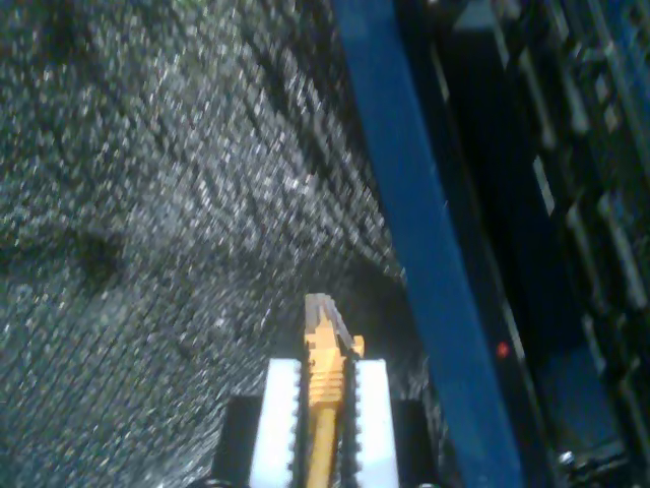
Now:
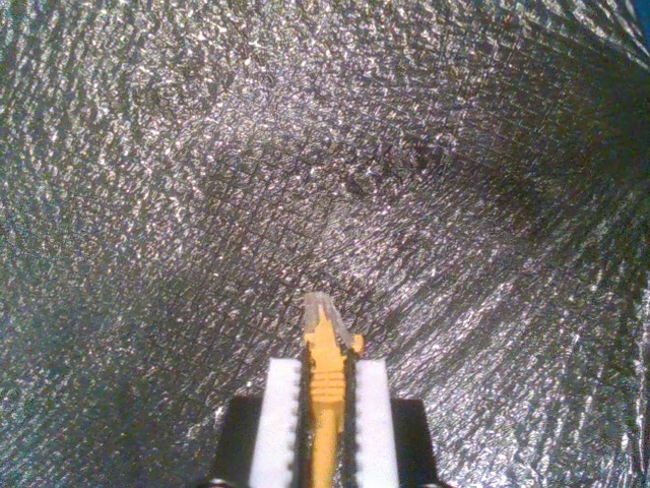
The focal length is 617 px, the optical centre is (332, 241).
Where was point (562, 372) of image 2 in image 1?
out of view
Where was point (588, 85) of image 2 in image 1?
[358, 288]
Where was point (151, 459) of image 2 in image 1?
out of view
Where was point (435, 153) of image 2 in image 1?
[247, 329]
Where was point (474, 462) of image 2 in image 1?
out of view
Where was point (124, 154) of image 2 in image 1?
out of view
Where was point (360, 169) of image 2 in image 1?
[187, 339]
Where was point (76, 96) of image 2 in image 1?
out of view
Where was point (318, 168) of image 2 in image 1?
[154, 336]
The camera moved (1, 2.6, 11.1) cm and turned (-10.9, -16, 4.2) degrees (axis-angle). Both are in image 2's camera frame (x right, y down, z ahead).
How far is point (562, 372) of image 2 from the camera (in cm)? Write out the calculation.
Match in image 1: out of view, so can't triangulate
Depth by eye ≈ 33.5 cm
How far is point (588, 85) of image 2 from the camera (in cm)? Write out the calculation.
Match in image 1: (358, 288)
Lens distortion: small
Without the rotation = (358, 288) rotated by (10.9, 16, -4.2) degrees = (537, 160)
Disparity in y = 160 - 85 = 75 px
Pixels from centre = 160 - 241 = -81 px
Depth = (focal length × move down - pixels from centre × move ahead) / disparity = (617 × 2.6 - (-81) × 11.1) / 75 = (1604.2 - (-899.1)) / 75 = 2503.3 / 75 = 33.4 cm
